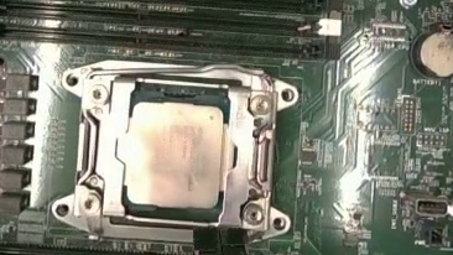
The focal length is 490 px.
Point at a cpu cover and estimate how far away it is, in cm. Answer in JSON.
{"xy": [260, 154], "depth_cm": 20.8}
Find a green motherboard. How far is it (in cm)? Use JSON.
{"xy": [380, 130], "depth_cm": 21.6}
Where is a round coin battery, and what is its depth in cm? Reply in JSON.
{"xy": [442, 52], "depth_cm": 21.3}
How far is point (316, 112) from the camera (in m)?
0.216
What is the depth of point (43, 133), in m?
0.212
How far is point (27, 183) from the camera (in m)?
0.210
